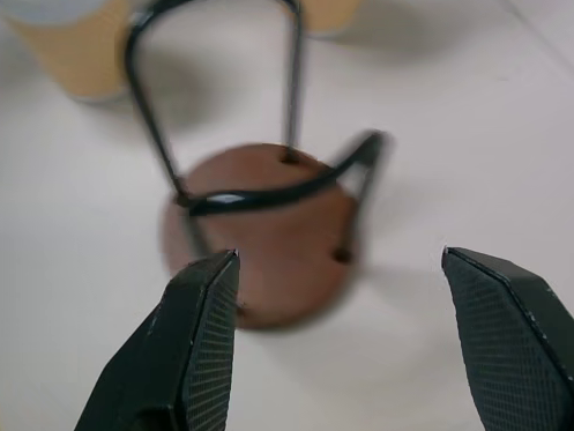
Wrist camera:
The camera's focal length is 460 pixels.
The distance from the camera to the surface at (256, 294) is 23.6 centimetres.
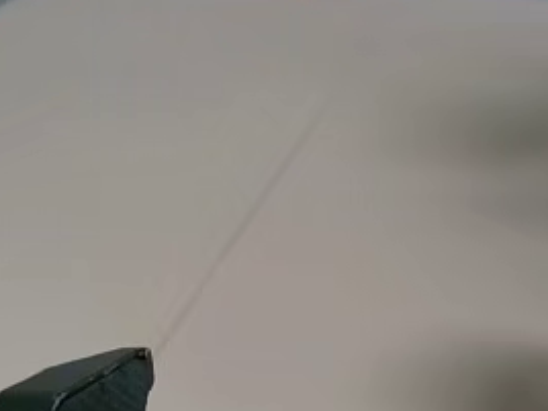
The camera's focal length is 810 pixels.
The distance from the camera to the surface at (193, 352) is 40.8 centimetres.
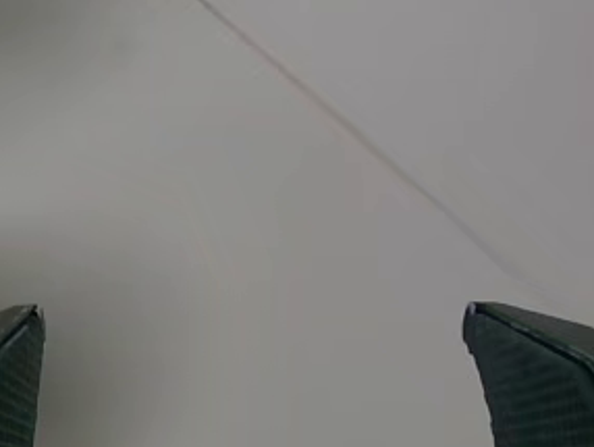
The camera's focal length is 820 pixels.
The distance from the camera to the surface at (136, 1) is 36.6 centimetres.
